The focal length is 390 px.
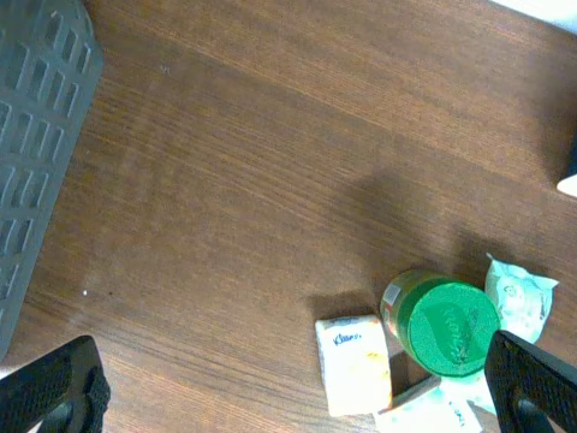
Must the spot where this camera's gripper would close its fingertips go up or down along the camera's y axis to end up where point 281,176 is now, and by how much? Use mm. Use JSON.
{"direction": "up", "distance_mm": 70}

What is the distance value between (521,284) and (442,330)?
0.309 ft

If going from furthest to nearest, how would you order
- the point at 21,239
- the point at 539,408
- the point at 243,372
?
the point at 243,372, the point at 21,239, the point at 539,408

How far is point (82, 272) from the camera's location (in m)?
0.349

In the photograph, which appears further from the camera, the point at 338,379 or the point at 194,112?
the point at 194,112

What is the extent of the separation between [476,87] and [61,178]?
0.383 meters

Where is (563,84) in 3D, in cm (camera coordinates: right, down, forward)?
(25.7, -12.3, 35.6)

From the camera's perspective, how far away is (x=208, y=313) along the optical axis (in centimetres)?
34.8

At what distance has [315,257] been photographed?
0.350m

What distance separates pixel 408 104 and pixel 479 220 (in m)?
0.125

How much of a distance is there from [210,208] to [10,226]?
14.9cm

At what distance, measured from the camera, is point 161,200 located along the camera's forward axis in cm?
35.2

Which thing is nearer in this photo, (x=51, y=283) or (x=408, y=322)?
(x=408, y=322)

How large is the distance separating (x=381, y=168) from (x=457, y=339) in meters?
0.158

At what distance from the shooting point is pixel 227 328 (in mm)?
348

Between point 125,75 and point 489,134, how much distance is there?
1.107 ft

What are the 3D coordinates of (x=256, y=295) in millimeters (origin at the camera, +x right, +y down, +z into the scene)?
(-28, 70, 349)

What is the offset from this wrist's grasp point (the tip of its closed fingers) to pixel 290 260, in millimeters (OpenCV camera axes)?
(1, 5, 255)

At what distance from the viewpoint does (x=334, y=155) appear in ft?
1.160

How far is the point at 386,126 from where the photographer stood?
13.95 inches

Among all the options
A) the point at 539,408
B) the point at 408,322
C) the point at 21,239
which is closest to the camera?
the point at 539,408

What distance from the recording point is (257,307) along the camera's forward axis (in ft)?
1.144

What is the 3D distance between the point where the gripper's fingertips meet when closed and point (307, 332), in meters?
0.263

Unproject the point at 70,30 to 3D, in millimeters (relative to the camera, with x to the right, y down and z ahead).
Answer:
(-157, -134, 282)

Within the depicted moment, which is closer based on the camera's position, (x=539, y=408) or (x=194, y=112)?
(x=539, y=408)

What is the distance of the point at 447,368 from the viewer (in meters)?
0.264

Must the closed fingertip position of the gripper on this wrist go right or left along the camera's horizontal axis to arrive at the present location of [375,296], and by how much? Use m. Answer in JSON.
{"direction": "right", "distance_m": 0.077}
